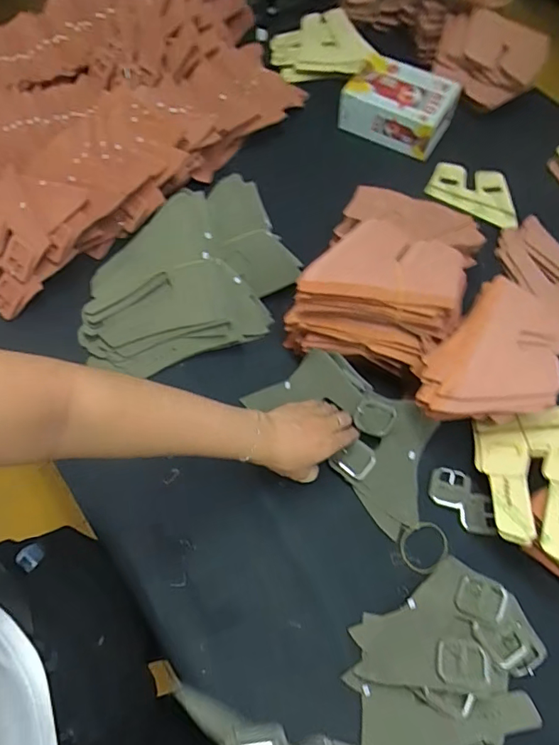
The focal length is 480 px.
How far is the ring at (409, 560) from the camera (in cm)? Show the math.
Edge pixels: (422, 521), (422, 576)
Actual size ≈ 6.2 cm
Size in the image = 576 − 521 = 55 px
Depth = focal length × actual size / size in the image = 480 × 6.2 / 55 = 54.1 cm
